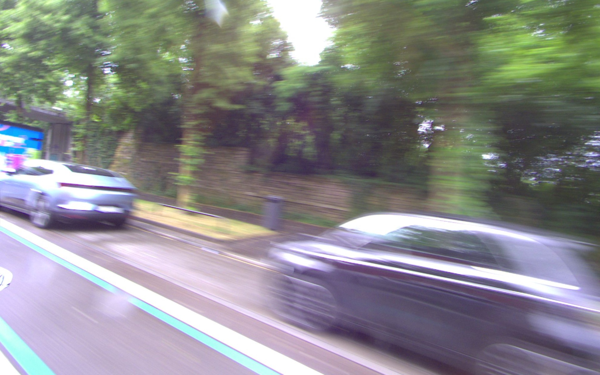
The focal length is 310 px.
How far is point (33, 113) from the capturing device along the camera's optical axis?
23768 millimetres

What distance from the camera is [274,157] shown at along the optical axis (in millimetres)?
16028

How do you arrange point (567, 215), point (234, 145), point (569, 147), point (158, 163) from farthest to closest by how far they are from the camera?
point (158, 163) → point (234, 145) → point (569, 147) → point (567, 215)

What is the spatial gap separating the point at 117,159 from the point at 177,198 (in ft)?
28.8

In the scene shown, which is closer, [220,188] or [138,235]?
[138,235]

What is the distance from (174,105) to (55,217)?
12546 mm

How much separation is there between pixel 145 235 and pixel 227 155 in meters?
9.38

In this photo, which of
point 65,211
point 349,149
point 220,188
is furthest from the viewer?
point 220,188

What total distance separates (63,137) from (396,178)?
28.0 meters

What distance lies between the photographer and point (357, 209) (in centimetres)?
1225

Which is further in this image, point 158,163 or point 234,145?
point 158,163

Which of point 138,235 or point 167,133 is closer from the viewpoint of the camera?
point 138,235

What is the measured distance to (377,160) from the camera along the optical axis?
13462 millimetres

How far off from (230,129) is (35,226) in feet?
40.0

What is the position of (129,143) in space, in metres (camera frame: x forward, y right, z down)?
(22.24, -12.39, -3.61)

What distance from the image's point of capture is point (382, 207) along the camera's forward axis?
38.6ft

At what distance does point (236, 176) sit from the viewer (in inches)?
636

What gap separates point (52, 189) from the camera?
6.87 m

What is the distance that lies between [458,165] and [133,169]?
2128 cm

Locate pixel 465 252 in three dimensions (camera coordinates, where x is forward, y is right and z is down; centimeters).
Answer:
(285, 151, 50)

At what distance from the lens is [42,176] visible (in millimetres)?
7508

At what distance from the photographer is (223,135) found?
67.6ft

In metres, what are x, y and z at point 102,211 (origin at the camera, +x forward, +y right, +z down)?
(7.27, -4.68, 0.36)
